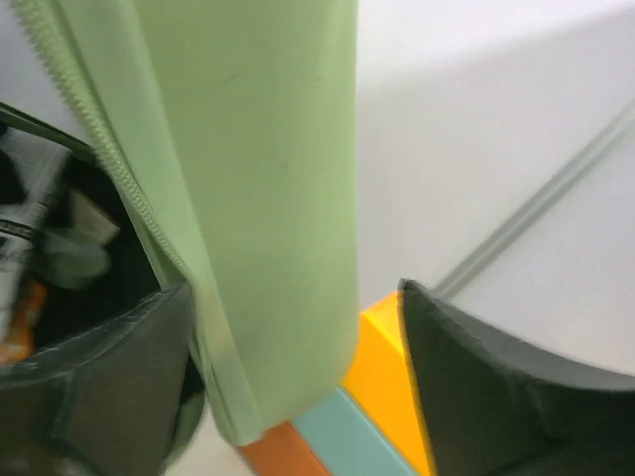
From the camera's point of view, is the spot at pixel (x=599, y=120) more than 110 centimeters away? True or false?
false

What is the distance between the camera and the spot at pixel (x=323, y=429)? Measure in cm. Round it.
43 centimeters

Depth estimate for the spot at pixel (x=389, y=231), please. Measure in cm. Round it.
75 centimeters

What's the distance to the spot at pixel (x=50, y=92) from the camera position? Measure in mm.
605 millimeters

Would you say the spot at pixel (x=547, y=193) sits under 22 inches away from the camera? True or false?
false

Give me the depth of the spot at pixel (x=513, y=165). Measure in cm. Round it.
71 centimeters

